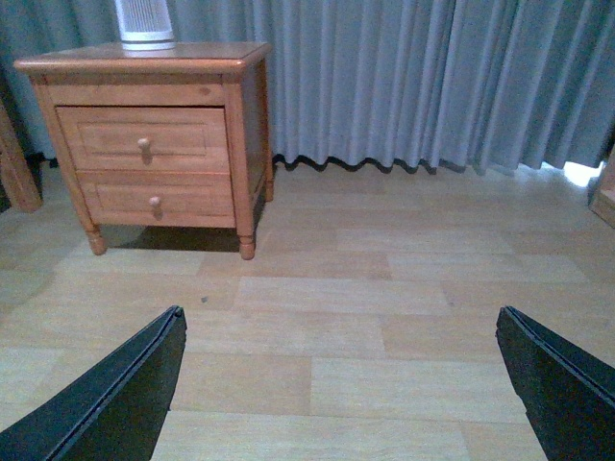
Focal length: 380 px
the point at (270, 148) to the point at (97, 88) depth separation	0.438 metres
the point at (568, 237) distance to camera	1.133 metres
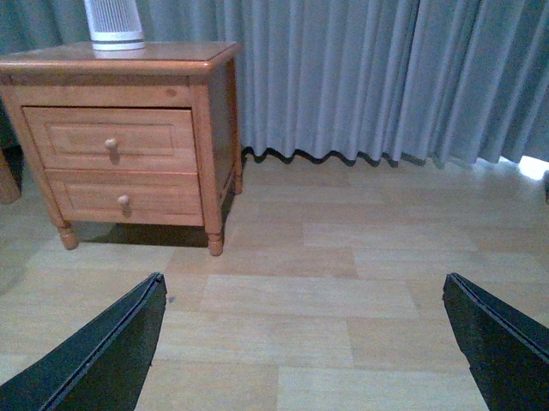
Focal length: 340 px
the point at (350, 384) to the point at (126, 319) depth separation	0.545 metres
the point at (480, 384) distance to camera	0.085 metres
